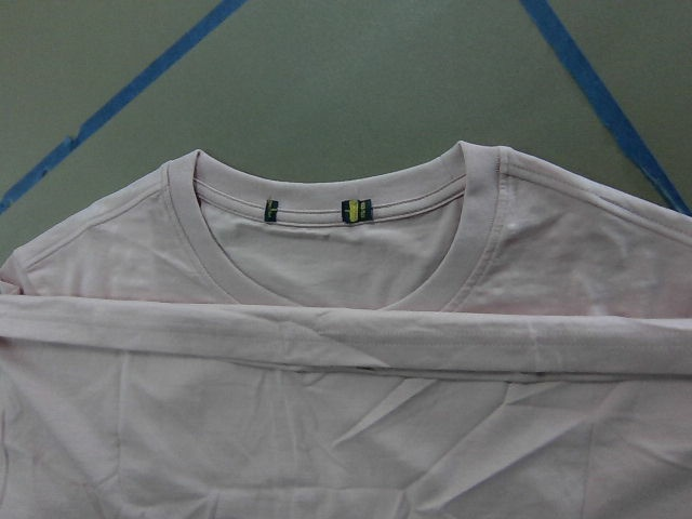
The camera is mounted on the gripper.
(1) Tell me how far into the scene the collar at (319, 197) sits, measured from the camera. Measure in cm. Use a full sentence.
Solution: Seen from the camera, the collar at (319, 197) lies at a depth of 27.9cm.
(2) how far away is the surface at (247, 204) from the camera in this shot
Measure in cm. Use a full sentence.
Solution: The scene depth at the surface at (247, 204) is 29.0cm.
(3) How far is the surface at (105, 247) from me, looking through this camera, in cm? Use a full sentence.
Solution: The surface at (105, 247) has a depth from the camera of 31.6cm.
(4) depth from camera for the surface at (37, 290)
Measure in cm. Use a full sentence.
Solution: From where the picture was taken, the surface at (37, 290) is about 33.2cm away.
